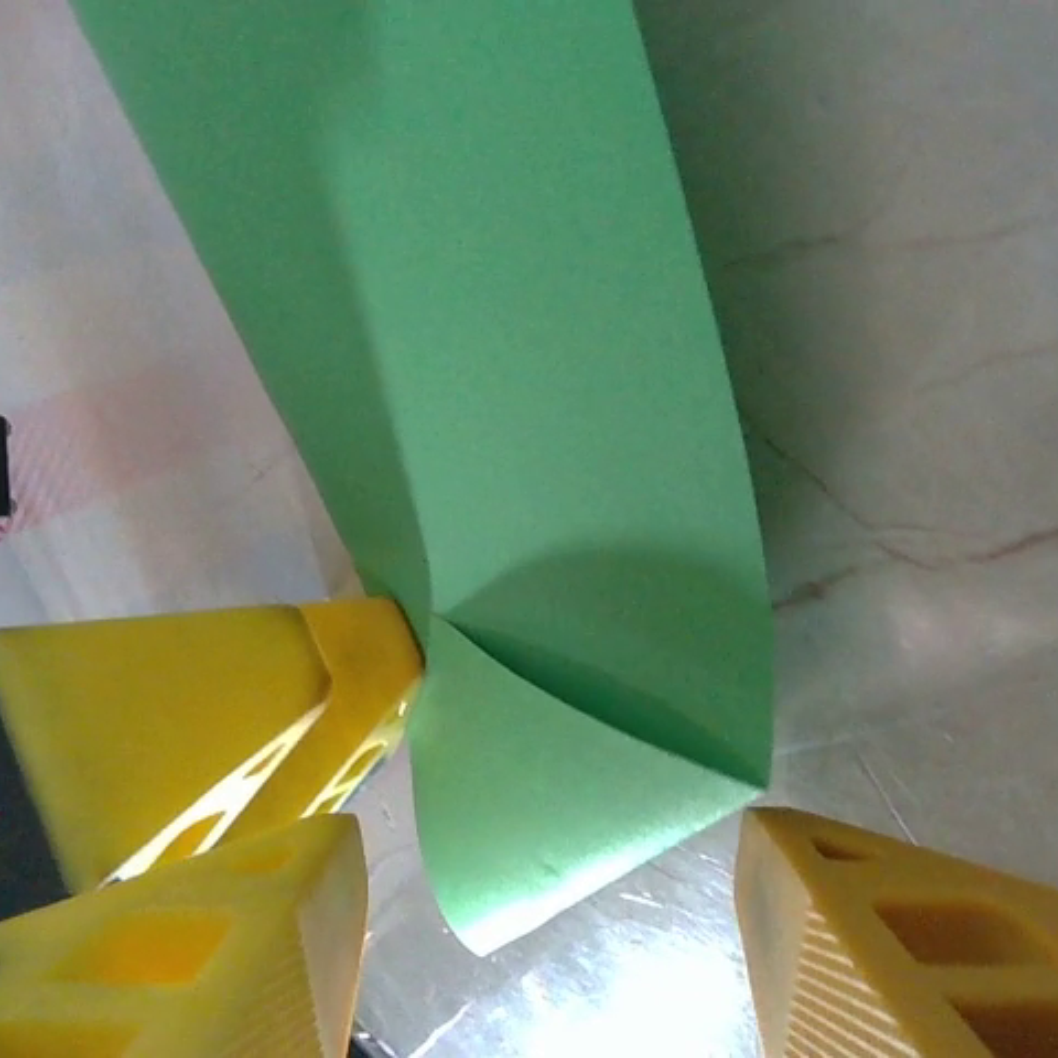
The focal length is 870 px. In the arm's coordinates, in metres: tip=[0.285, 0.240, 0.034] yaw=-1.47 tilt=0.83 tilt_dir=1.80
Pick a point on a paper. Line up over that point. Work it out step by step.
Paper: at (428, 203)
Spot straight below the gripper: (658, 771)
Error right in the picture: about -0.035 m
Error up in the picture: about 0.060 m
Picture right, in the arm's axes = (cos(yaw), sin(yaw)) = (cos(-1.47), sin(-1.47)) = (0.101, -0.995)
Picture up, in the arm's axes = (-sin(yaw), cos(yaw)) = (0.995, 0.101)
Move = error right * picture right + error up * picture up = -0.035 * (0.101, -0.995) + 0.060 * (0.995, 0.101) = (0.056, 0.041) m
Goal = tip + move = (0.285, 0.240) + (0.056, 0.041) = (0.341, 0.281) m
Length of the move = sqrt(0.056^2 + 0.041^2) = 0.069 m
Already lined up (within 0.02 m)? 0.069 >= 0.02, so no
